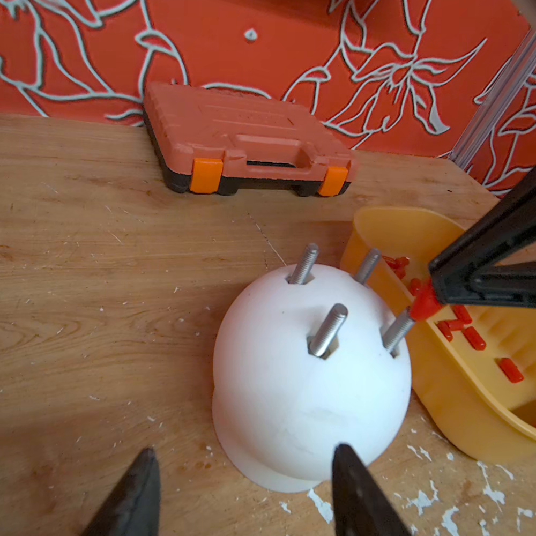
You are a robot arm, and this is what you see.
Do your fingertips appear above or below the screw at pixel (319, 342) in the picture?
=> Below.
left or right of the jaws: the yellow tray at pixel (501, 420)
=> Right.
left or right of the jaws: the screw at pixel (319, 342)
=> Right.
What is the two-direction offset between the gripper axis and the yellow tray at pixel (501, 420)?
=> 17.3 cm right and 11.0 cm down.
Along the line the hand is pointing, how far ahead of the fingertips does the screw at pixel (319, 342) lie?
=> 7.1 cm.
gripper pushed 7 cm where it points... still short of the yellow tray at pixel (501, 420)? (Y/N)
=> Y.
